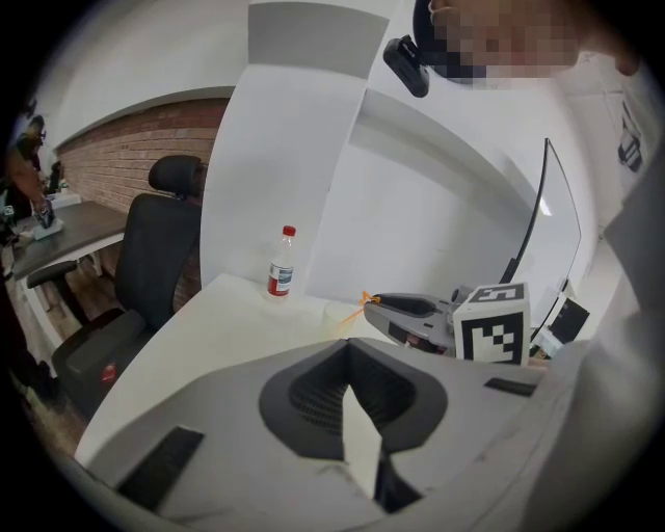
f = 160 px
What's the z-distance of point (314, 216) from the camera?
~17 inches.
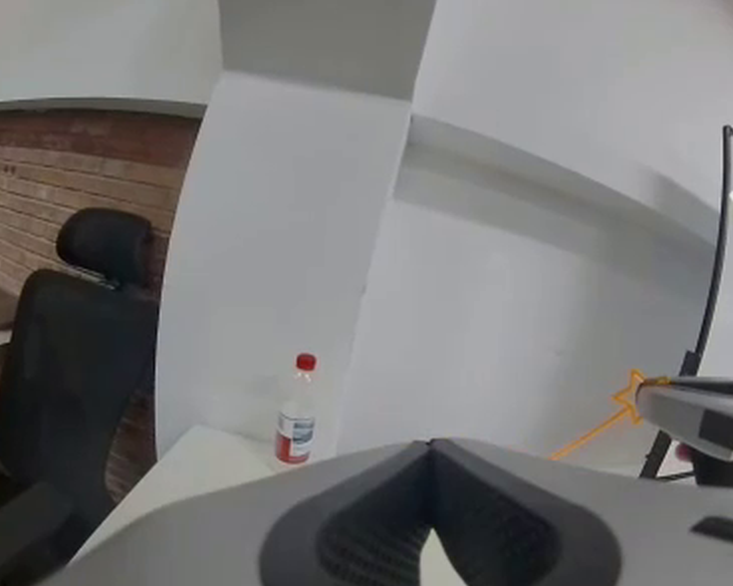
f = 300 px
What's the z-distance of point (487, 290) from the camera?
~27 inches.
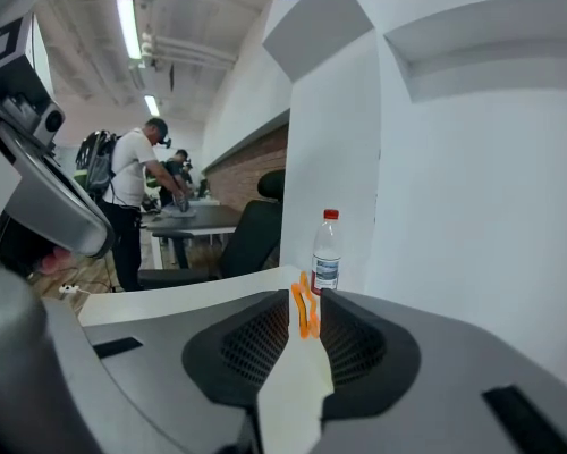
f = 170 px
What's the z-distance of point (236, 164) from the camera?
~70 inches.
